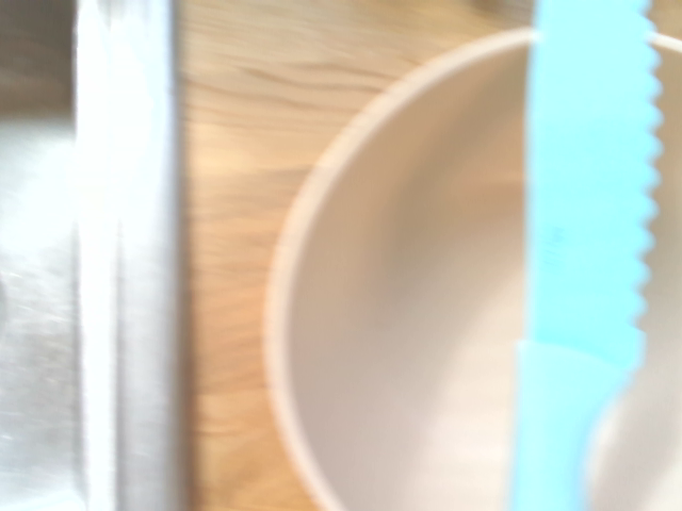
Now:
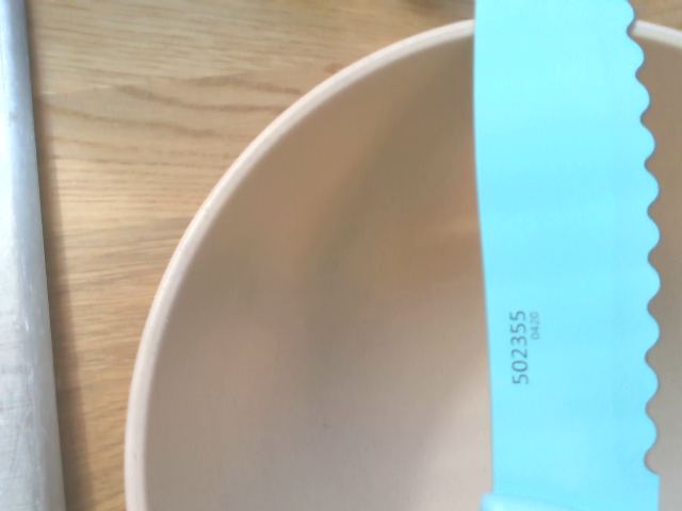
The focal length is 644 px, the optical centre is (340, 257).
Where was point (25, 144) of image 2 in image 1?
[172, 107]
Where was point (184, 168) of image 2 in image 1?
[289, 133]
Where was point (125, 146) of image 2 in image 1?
[245, 113]
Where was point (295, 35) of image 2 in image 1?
[382, 32]
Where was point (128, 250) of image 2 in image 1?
[243, 193]
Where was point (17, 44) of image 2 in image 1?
[170, 31]
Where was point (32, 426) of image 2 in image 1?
[167, 318]
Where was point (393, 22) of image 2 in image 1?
[461, 25]
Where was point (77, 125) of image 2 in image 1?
[211, 95]
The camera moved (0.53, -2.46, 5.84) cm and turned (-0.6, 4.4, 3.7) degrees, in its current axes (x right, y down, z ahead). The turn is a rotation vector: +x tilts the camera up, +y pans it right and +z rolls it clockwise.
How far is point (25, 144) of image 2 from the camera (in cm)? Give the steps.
Match in image 1: (172, 107)
Lens distortion: small
Without the rotation = (172, 107) rotated by (0.6, -4.4, -3.7) degrees = (108, 109)
Shift in x = 108 - 25 = 83 px
Pixels from centre = 108 - 340 = -232 px
Depth = (focal length * move right - pixels from centre * move ahead) / shift = (644 * 0.53 - (-232) * 5.84) / 83 = (341.32 - (-1354.88)) / 83 = 1696.2 / 83 = 20.4 cm
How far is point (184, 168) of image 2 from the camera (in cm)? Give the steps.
Match in image 1: (289, 133)
Lens distortion: small
Without the rotation = (289, 133) rotated by (0.6, -4.4, -3.7) degrees = (230, 130)
Shift in x = 230 - 184 = 46 px
Pixels from centre = 230 - 340 = -110 px
Depth = (focal length * move right - pixels from centre * move ahead) / shift = (644 * 0.53 - (-110) * 5.84) / 46 = (341.32 - (-642.4)) / 46 = 983.72 / 46 = 21.4 cm
